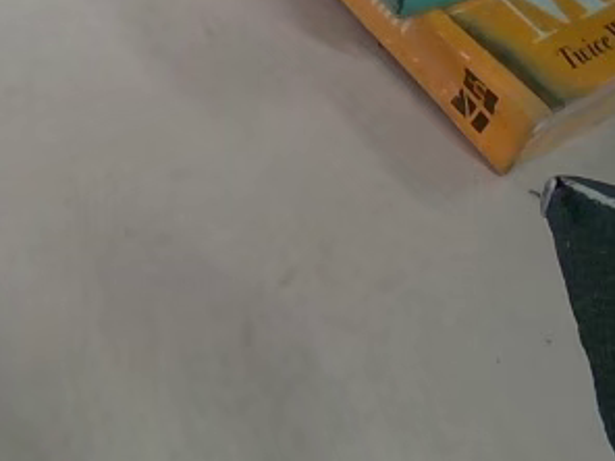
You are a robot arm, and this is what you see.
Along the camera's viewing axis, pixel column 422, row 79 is 21.4 cm out.
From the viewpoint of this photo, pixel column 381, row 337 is 18.2 cm away.
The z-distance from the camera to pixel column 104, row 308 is 16.5 cm.
